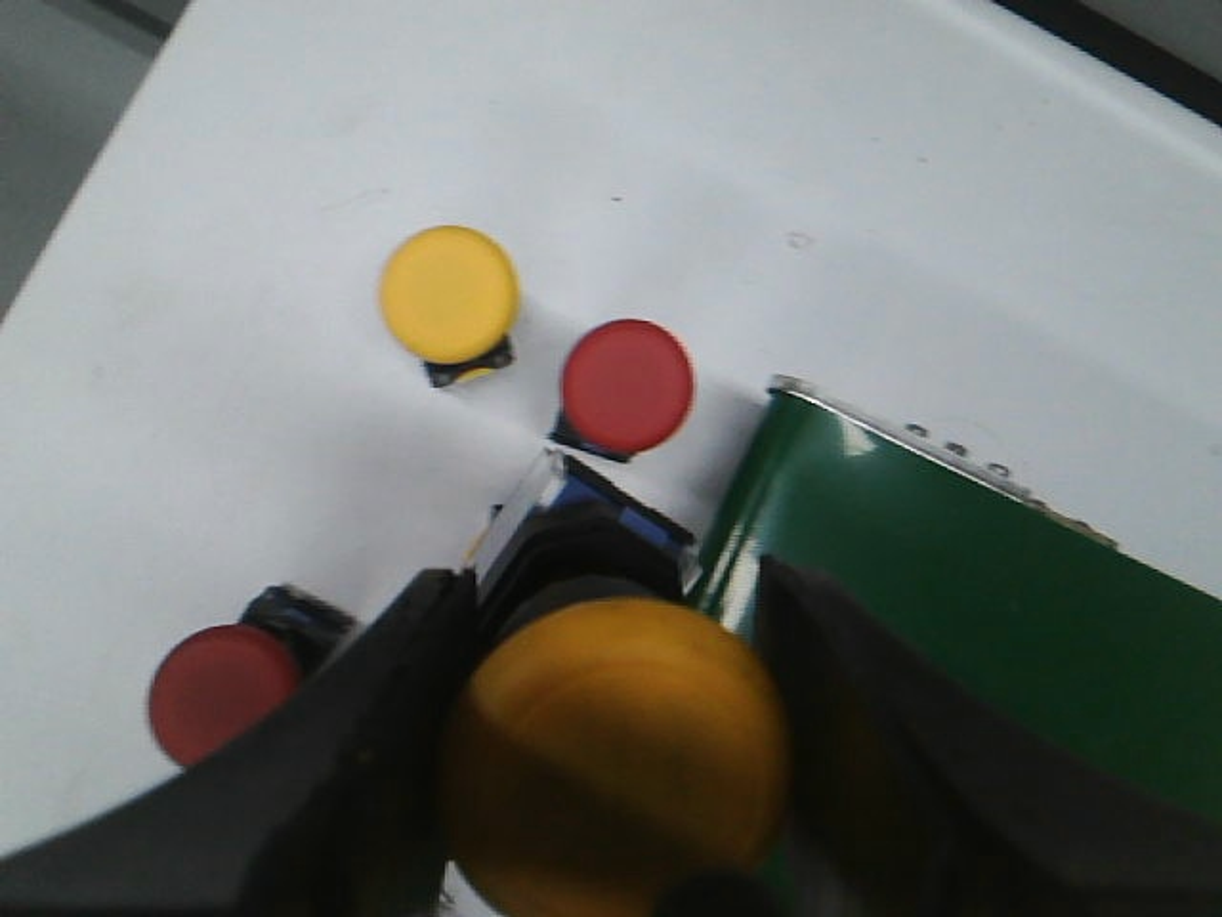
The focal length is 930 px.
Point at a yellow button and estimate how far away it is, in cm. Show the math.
Pixel: (447, 281)
Edges: (401, 245), (497, 341)
Span in the image = √((497 - 401)² + (341 - 245)²) = 136 px
Actual span ≈ 3.7 cm
Depth = focal length · actual span / span in the image = 930 · 3.7 / 136 = 25.3 cm
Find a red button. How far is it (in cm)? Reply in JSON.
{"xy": [231, 673], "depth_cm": 24.4}
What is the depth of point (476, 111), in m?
0.338
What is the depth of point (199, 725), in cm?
24.2
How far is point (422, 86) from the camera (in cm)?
33.6
